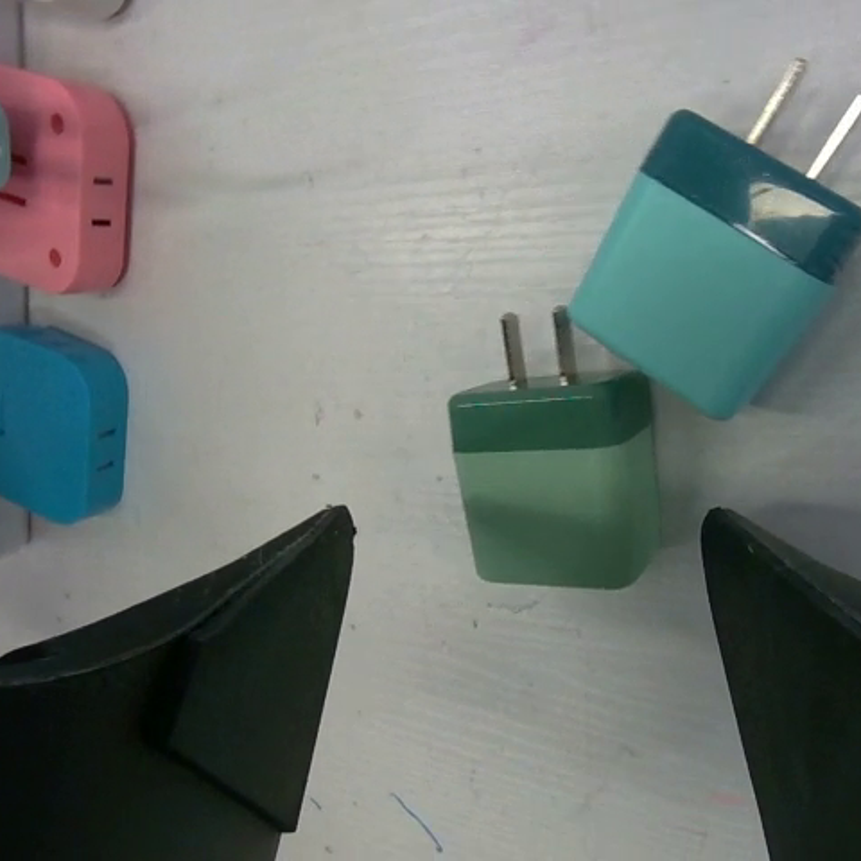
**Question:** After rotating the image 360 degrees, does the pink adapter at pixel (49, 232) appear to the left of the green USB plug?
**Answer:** yes

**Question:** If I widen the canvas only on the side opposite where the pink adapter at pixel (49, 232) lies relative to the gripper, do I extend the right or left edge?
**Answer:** right

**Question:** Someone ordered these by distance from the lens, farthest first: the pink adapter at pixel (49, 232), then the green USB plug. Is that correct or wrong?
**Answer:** correct

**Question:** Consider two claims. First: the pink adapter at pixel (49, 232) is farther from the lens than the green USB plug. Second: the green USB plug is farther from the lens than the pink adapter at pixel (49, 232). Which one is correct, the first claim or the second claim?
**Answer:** the first claim

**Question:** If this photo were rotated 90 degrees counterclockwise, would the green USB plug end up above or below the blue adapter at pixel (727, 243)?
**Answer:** below

